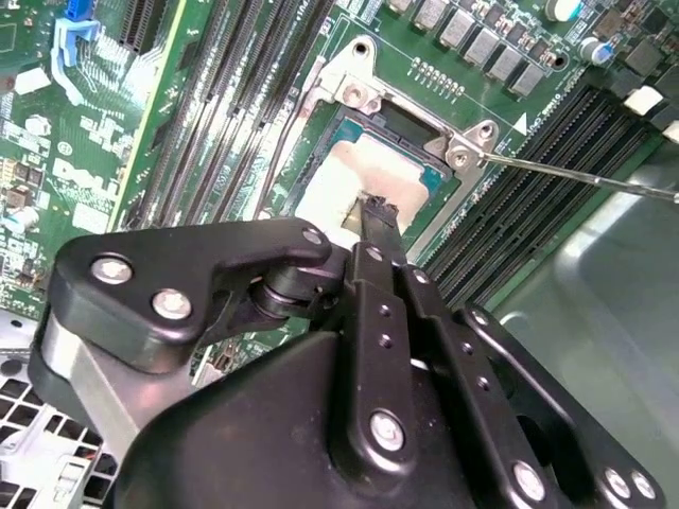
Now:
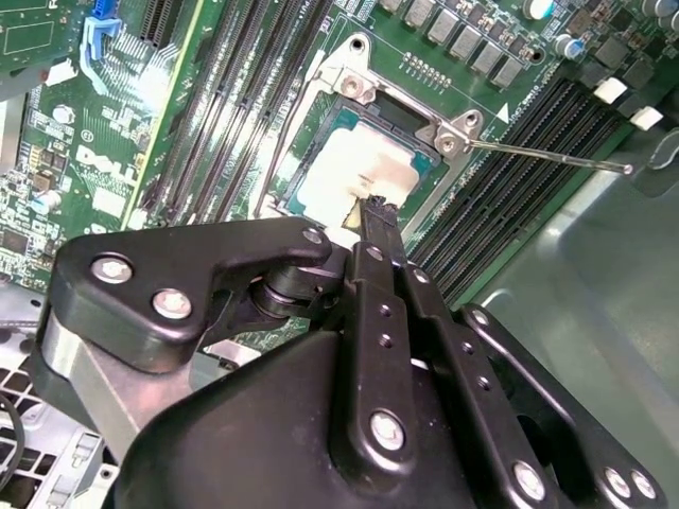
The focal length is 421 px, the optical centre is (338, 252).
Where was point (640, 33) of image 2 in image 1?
[675, 36]
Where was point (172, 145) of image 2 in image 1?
[157, 159]
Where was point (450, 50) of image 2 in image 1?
[464, 55]
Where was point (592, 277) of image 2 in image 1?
[618, 304]
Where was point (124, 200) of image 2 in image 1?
[107, 218]
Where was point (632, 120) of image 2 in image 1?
[665, 132]
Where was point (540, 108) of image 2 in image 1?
[562, 119]
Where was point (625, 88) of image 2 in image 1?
[660, 98]
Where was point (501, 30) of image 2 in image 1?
[521, 33]
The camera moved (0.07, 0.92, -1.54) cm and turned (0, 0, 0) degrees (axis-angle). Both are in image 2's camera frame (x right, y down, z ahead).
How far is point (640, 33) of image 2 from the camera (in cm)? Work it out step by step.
Match in image 1: (675, 36)
Lens distortion: small
Corrected for the turn = (675, 36) rotated by (0, 0, 0) degrees = (675, 36)
Disparity in x = 675 - 640 = 35 px
Pixels from centre = 675 - 338 = 337 px
Depth = (focal length * move right - pixels from centre * move ahead) / disparity = (421 * 0.07 - 337 * (-1.54)) / 35 = (29.47 - (-518.98)) / 35 = 548.45 / 35 = 15.7 cm
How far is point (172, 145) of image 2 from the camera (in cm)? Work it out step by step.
Match in image 1: (157, 159)
Lens distortion: small
Corrected for the turn = (157, 159) rotated by (0, 0, 0) degrees = (157, 159)
Disparity in x = 157 - 172 = -15 px
Pixels from centre = 157 - 338 = -181 px
Depth = (focal length * move right - pixels from centre * move ahead) / disparity = (421 * 0.07 - (-181) * (-1.54)) / (-15) = (29.47 - 278.74) / (-15) = -249.27 / (-15) = 16.6 cm
